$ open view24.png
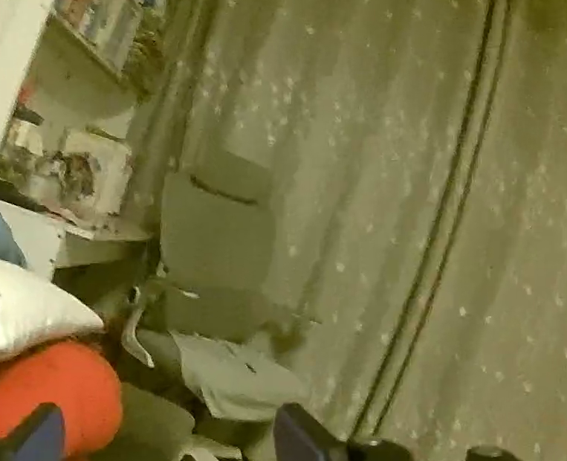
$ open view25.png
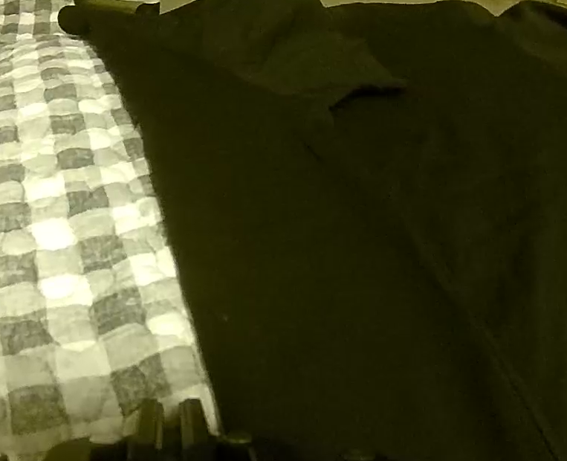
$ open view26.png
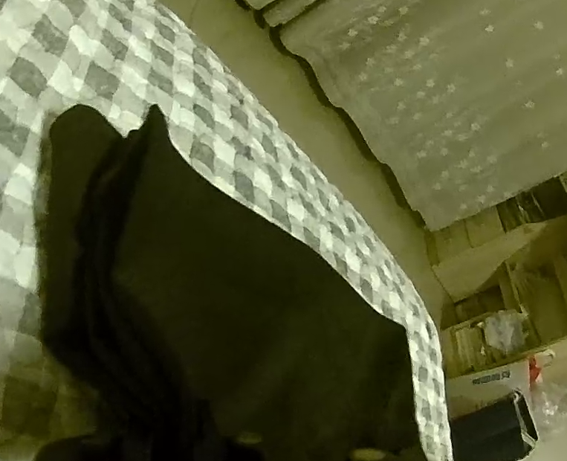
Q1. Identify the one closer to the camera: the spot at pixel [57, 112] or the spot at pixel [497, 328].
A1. the spot at pixel [57, 112]

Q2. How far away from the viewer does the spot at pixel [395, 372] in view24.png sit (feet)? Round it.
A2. about 7 feet

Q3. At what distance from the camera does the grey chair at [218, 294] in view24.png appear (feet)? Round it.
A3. about 6 feet

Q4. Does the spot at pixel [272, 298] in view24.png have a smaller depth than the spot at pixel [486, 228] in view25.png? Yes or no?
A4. no

